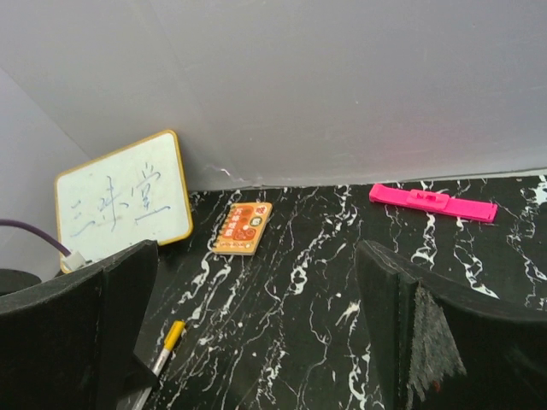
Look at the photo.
the yellow-capped pen near (167, 342) range from camera ... 0.46 metres
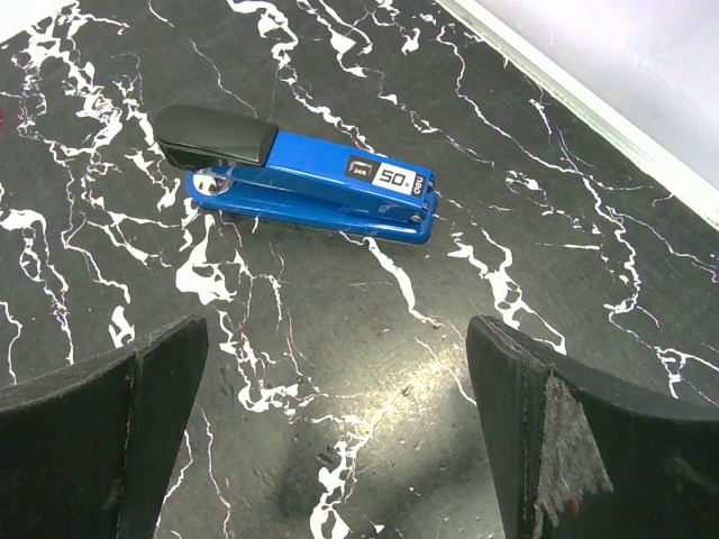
the spot at pixel (17, 320) range from camera ... 0.26 metres
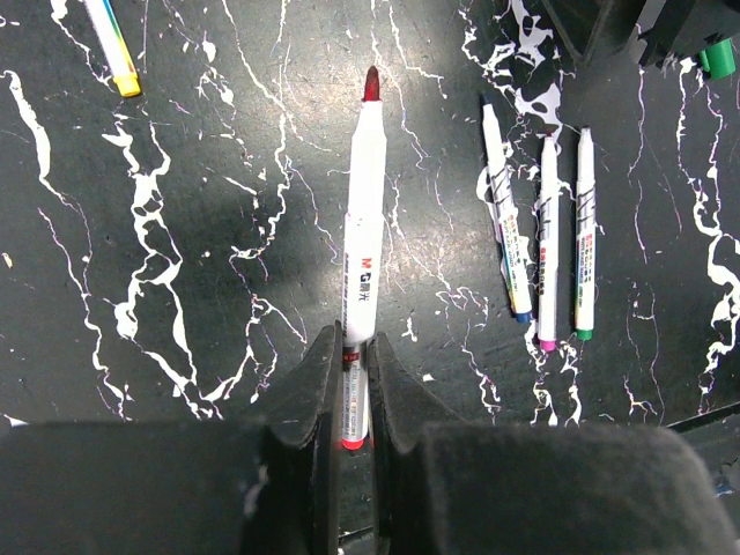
the red pen near (362, 243) range from camera ... 0.12 metres
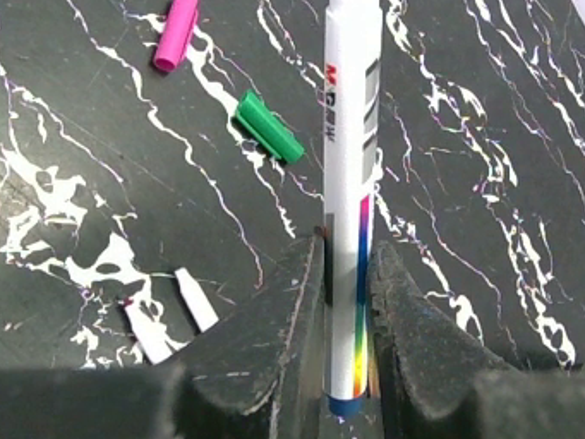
the purple cap near (174, 31) range from camera ... 0.32 metres
